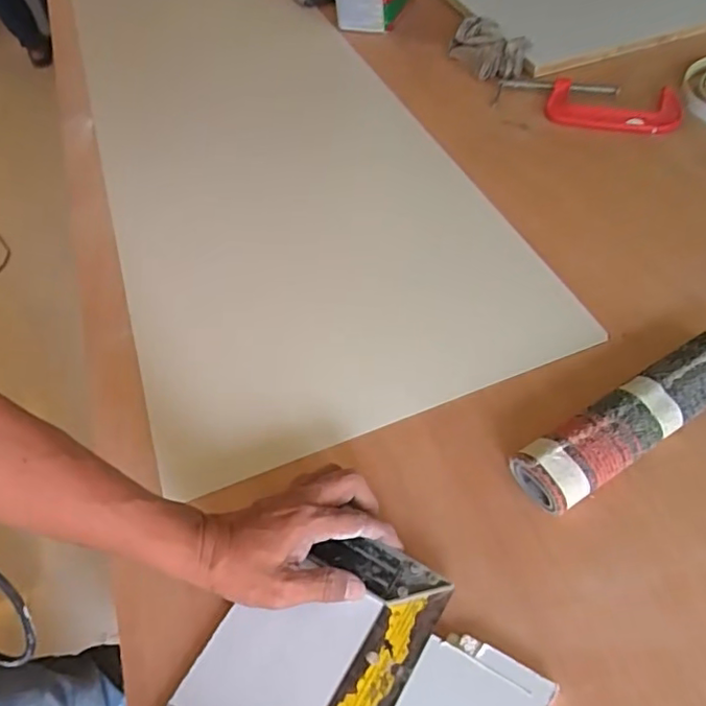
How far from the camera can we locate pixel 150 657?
17.73 inches

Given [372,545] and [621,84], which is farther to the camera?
[621,84]

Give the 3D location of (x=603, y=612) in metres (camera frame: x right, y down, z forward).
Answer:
(0.189, 0.196, 0.453)

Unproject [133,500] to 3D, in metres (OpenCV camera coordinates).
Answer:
(-0.151, 0.101, 0.412)

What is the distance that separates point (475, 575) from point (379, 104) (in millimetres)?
846

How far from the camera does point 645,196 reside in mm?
720

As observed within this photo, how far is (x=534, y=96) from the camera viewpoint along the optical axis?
89.3 cm

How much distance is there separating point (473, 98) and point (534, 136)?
0.118 m

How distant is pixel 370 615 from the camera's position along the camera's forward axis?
45.0 cm

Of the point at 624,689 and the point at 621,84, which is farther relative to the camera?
the point at 621,84

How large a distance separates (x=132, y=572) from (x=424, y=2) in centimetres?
109.7

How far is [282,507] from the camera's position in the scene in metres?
0.452

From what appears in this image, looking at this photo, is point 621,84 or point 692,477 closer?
point 692,477

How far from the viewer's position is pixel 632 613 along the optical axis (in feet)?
1.474

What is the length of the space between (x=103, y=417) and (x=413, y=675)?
40.5cm

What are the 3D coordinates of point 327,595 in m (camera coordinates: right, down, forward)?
(-0.019, 0.179, 0.442)

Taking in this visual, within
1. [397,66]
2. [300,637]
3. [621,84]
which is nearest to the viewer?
[300,637]

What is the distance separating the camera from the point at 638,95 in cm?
84.6

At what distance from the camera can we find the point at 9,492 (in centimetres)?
37.5

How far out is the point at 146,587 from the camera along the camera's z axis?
478 millimetres

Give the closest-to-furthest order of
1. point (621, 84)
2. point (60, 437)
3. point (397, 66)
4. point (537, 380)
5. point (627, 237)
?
point (60, 437) → point (537, 380) → point (627, 237) → point (621, 84) → point (397, 66)

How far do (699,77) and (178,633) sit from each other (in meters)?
0.975
